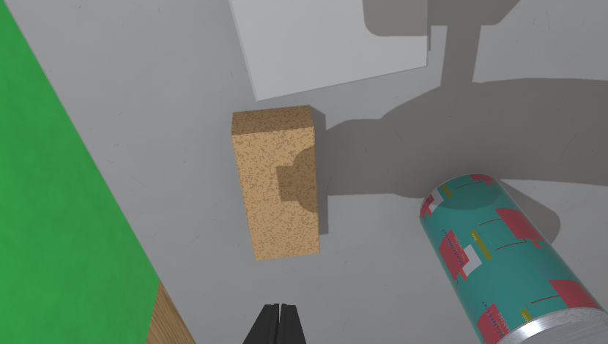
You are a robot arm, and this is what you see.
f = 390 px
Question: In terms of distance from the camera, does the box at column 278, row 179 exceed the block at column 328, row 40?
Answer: yes

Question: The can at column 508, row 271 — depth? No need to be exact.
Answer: It's about 22 cm away.

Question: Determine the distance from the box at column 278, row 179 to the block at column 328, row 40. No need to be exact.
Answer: They're about 10 cm apart.

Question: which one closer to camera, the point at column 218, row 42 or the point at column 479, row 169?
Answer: Looks like the point at column 218, row 42.

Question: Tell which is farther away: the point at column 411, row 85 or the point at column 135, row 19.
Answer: The point at column 411, row 85 is deeper.

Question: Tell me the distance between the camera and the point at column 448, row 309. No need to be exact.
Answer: Approximately 40 cm.

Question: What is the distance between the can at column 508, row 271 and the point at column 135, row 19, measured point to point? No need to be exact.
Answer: About 24 cm, straight-line.

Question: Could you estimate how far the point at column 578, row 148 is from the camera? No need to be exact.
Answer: 29 cm from the camera.

